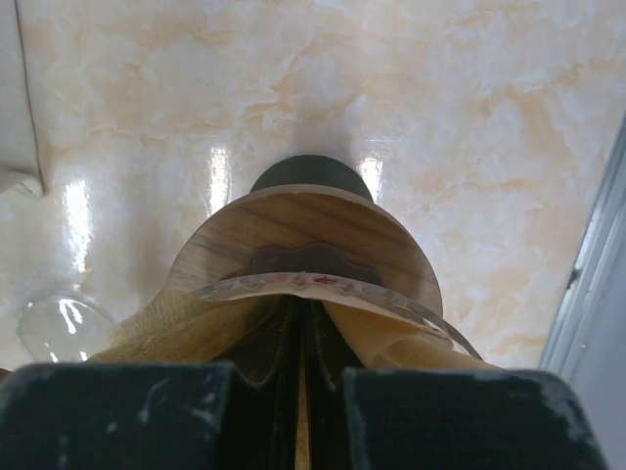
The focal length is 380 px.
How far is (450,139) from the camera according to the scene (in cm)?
25.4

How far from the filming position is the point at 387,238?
0.483 feet

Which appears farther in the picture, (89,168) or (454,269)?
(454,269)

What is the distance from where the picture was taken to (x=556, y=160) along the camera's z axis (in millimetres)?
258

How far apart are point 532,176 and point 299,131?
16.3 centimetres

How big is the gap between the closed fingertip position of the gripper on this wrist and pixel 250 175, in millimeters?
135

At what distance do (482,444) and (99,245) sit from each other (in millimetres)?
303

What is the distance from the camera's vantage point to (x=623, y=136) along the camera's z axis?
25.3cm

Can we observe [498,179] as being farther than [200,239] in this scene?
Yes

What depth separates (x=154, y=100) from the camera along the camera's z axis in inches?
9.66

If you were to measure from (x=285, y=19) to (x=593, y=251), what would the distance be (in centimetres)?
27.2

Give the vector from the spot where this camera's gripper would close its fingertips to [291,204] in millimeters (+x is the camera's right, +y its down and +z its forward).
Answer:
(-4, -33, -5)

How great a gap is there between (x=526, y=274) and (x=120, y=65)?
31.7 centimetres

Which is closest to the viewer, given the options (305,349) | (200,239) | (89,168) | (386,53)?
(305,349)

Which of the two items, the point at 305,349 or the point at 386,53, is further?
the point at 386,53

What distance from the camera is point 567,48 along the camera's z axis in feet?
0.770

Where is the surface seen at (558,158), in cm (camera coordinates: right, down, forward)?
(16.7, -5.4, 25.8)

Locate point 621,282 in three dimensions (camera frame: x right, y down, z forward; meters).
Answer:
(0.232, 0.033, 0.285)

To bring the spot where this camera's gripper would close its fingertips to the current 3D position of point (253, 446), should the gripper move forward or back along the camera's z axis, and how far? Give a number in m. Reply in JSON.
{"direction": "back", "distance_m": 0.105}

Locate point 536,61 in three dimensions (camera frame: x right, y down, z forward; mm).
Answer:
(140, -111, 237)

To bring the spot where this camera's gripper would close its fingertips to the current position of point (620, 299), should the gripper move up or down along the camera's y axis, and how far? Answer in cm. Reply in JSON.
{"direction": "down", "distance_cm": 2.6}

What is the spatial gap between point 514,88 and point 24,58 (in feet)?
1.015

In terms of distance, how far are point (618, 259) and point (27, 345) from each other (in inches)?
18.42

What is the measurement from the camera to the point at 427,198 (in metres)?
0.267

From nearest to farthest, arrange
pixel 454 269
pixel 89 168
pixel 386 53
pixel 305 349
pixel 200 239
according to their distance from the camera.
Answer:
pixel 305 349 < pixel 200 239 < pixel 386 53 < pixel 89 168 < pixel 454 269

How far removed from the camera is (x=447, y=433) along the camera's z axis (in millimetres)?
31

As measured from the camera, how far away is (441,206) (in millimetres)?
269
